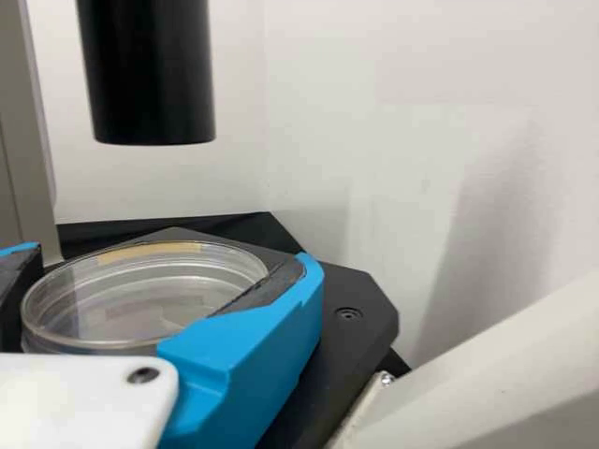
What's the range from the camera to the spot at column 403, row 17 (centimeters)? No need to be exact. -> Roughly 40 cm
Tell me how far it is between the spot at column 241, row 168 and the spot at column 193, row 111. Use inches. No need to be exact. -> Roughly 35 in
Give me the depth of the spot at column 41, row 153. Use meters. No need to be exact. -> Roughly 0.26 m
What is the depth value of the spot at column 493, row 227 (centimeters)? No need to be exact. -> Roughly 31 cm
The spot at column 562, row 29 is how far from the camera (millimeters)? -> Roughly 245 mm
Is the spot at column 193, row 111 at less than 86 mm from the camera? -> No
